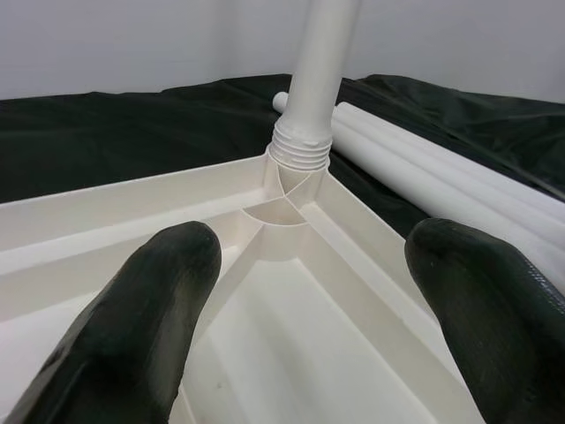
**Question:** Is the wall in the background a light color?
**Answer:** Yes, it's pale grey.

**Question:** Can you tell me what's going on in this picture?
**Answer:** Two black gripper fingers reach over a white plastic panel with raised ribs, which has a white tube standing in its corner, while more white tubes lie on dark cloth behind it.

**Question:** Given 0.9 m, is the spot at pixel x=351, y=122 nearer the camera than that? (Y/N)
**Answer:** Y.

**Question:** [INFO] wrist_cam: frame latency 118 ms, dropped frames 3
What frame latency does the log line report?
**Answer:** 118 ms

**Question:** The spot at pixel x=143, y=300 closer than the spot at pixel x=327, y=361? (Y/N)
**Answer:** Y.

**Question:** In terms of distance to the camera, which is greater: the spot at pixel x=116, y=280 or the standing leg at pixel x=318, y=71?
**Answer:** The standing leg at pixel x=318, y=71.

